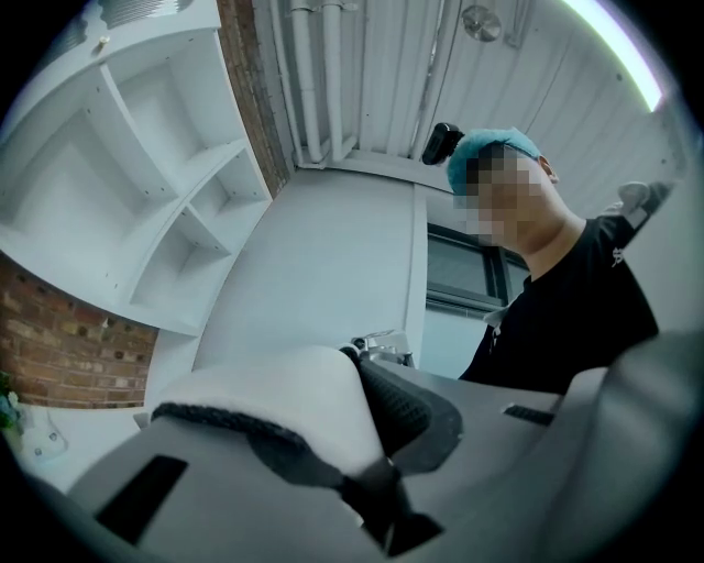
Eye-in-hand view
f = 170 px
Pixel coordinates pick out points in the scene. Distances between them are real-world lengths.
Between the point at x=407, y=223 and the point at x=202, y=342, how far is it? About 57.5 in, straight-line.
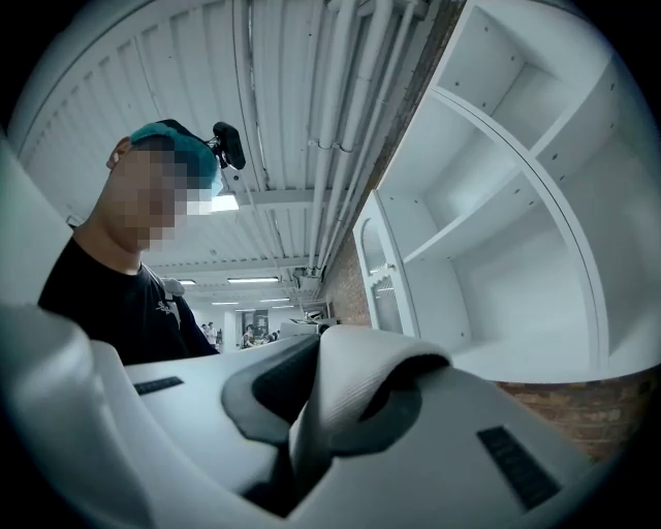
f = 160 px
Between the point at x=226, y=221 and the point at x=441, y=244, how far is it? About 102.6 in, straight-line.
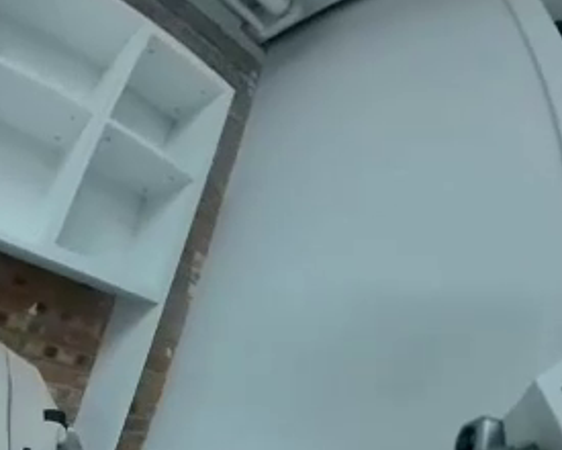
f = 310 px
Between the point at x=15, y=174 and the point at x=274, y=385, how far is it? About 34.0 in, straight-line.
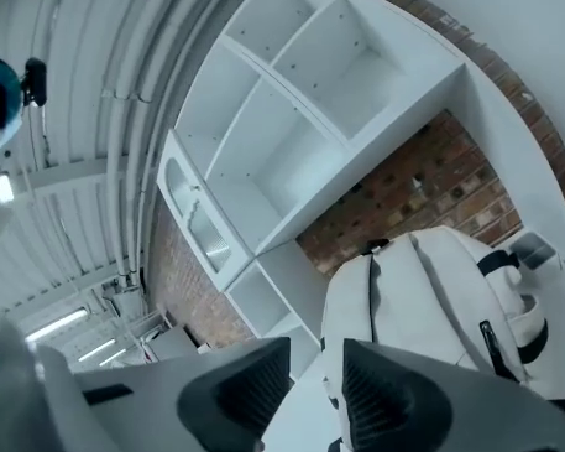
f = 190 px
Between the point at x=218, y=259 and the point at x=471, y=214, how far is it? About 35.6 in, straight-line.
